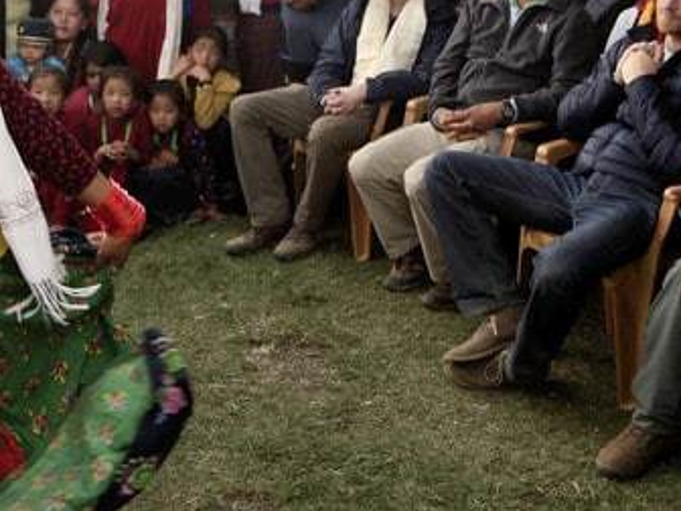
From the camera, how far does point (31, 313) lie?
203 centimetres

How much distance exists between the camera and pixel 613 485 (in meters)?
3.12

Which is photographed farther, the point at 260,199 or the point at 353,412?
the point at 260,199

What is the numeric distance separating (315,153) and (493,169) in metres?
1.22

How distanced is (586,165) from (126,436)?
2.32 metres

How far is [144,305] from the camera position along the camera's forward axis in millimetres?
4572

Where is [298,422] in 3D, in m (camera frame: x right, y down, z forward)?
(-0.13, 0.51, 3.47)

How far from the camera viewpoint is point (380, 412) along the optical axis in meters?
3.54

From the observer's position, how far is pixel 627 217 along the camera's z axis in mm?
3502

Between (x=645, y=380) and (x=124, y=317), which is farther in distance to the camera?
(x=124, y=317)

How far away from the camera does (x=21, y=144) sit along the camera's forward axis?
209cm

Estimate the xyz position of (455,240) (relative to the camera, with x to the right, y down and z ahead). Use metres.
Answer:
(0.39, -0.06, 3.93)

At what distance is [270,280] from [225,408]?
1241 millimetres

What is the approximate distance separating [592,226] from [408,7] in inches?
73.6

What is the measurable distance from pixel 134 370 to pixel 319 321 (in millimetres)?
2263

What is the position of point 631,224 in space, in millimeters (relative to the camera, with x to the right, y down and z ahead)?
(874, -99, 3496)

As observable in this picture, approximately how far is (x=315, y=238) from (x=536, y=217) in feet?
4.74

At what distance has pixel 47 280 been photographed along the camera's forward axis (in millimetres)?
2009

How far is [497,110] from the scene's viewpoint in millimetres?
4236

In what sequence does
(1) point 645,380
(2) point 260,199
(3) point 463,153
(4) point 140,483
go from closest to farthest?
(4) point 140,483 < (1) point 645,380 < (3) point 463,153 < (2) point 260,199

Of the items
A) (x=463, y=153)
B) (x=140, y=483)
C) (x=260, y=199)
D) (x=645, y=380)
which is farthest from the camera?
(x=260, y=199)

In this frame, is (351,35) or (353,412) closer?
(353,412)

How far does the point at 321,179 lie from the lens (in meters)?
4.99
